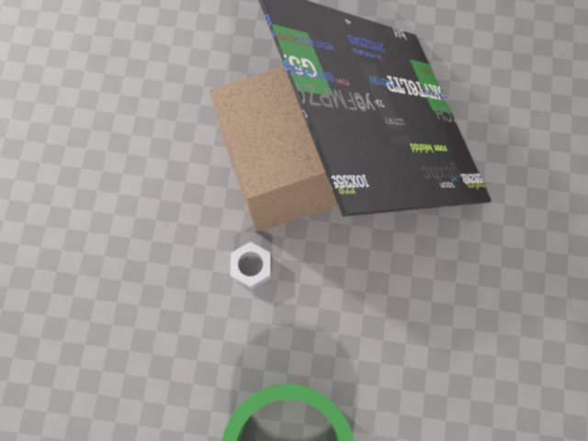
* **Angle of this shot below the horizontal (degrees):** 76
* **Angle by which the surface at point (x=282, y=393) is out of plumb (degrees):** 90
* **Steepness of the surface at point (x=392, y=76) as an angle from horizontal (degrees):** 44
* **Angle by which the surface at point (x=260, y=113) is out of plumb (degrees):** 90
